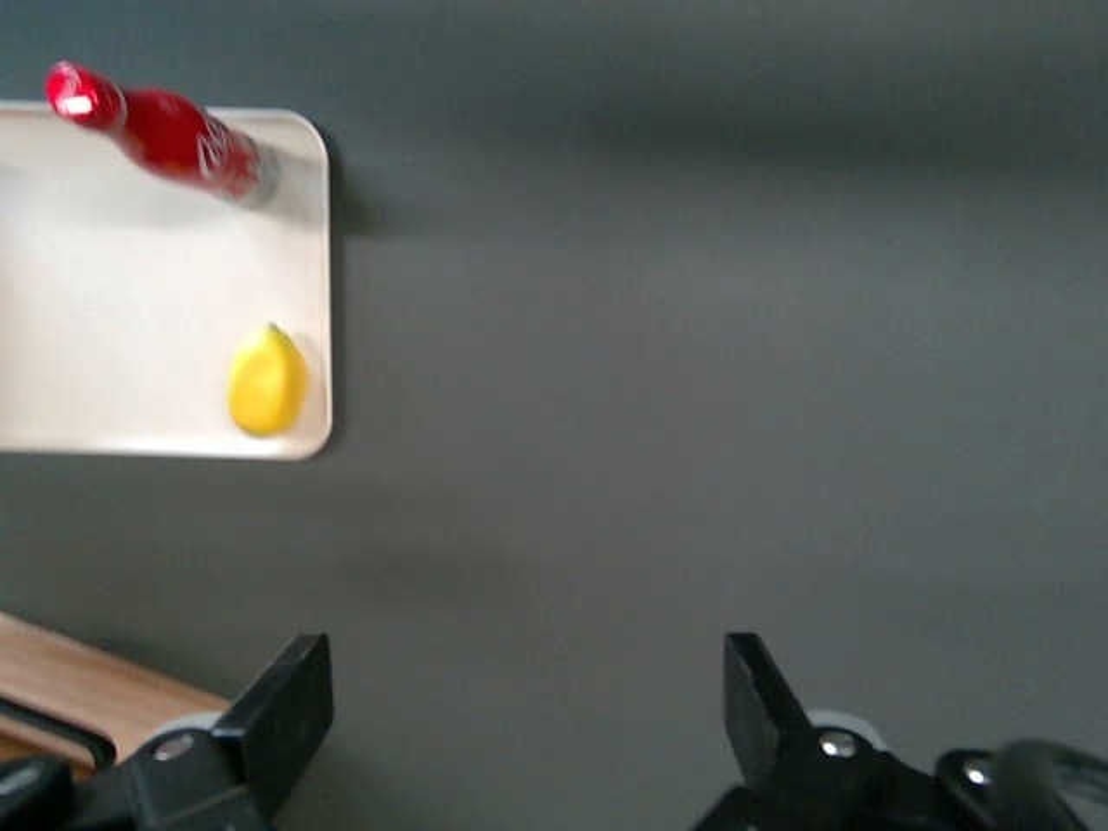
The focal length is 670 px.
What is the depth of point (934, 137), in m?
0.518
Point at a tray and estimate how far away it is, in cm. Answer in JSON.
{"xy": [135, 277], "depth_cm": 52.3}
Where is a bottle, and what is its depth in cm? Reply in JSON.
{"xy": [167, 134], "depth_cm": 38.2}
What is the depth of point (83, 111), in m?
0.333
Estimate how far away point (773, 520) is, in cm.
55.5
